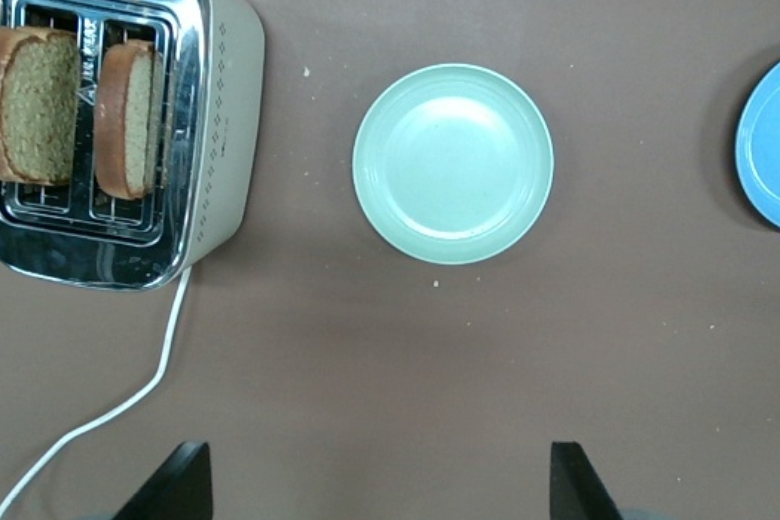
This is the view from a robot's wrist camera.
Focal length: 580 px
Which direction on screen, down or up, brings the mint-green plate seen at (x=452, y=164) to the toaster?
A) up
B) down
A) up

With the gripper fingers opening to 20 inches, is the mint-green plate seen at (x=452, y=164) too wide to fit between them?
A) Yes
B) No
B) No

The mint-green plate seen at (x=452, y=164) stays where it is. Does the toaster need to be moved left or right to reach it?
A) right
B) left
A) right

